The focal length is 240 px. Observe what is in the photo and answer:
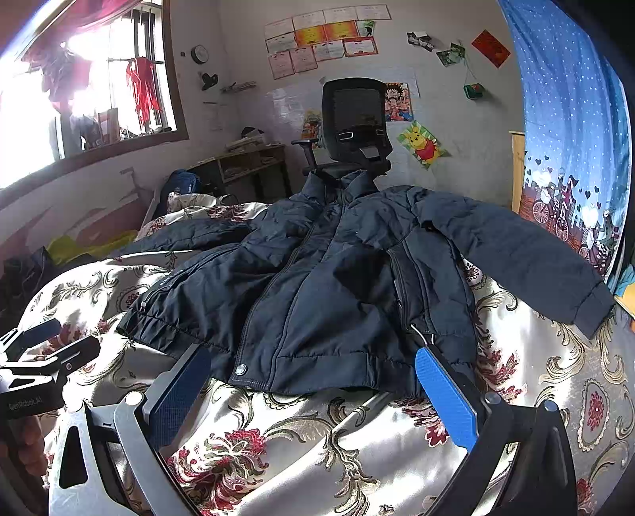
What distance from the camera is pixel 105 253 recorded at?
710 millimetres

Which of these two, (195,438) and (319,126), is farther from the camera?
(319,126)

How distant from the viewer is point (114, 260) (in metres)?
0.397

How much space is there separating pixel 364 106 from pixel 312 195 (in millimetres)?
807

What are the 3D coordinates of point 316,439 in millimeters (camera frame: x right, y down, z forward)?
(4, 160, 199)

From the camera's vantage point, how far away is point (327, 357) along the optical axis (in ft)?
0.794

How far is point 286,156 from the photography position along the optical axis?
199.4 centimetres

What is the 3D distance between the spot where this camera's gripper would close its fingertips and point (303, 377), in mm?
127

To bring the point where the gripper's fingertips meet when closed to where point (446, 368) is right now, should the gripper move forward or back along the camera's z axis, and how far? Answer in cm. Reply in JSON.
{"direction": "back", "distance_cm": 4.6}

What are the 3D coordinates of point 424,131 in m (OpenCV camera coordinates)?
(0.931, -1.200, 1.623)

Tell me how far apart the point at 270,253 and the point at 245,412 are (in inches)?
11.25

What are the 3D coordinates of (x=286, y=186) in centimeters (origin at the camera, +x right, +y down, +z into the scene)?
(-24.5, -81.3, 211.7)

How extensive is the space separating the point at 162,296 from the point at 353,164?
3.837ft

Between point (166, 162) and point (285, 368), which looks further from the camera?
point (166, 162)

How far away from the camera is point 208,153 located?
150.2cm

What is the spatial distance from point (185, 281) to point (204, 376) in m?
0.275

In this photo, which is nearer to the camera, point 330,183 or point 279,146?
point 330,183

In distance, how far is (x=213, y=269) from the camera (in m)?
0.360

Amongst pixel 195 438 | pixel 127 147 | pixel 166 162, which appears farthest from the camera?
pixel 166 162

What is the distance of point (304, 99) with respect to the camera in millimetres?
1683

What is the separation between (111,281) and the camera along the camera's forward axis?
1.138 ft

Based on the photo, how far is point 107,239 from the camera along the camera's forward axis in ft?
2.615

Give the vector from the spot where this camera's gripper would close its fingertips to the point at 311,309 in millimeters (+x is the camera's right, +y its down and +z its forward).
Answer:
(-3, 3, 158)

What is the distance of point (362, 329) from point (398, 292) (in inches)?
3.85

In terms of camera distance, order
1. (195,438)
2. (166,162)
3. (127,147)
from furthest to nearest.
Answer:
(166,162)
(127,147)
(195,438)

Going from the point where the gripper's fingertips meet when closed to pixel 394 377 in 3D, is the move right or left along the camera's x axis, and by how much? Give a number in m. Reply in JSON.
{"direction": "right", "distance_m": 0.080}

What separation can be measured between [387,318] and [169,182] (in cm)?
124.2
